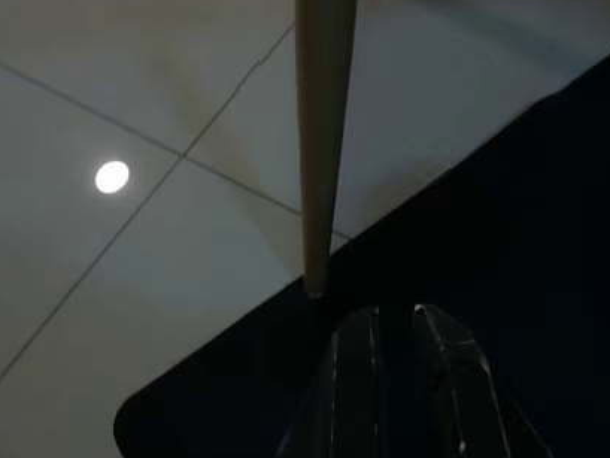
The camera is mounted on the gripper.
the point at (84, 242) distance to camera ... 36.1 in
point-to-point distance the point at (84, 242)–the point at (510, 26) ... 28.9 in
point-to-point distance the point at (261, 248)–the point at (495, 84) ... 16.9 in
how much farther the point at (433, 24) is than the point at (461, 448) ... 35.3 in
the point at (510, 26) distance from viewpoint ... 37.1 in
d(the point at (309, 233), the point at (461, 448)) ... 24.3 in
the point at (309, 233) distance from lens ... 27.0 in
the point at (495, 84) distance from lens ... 35.5 in
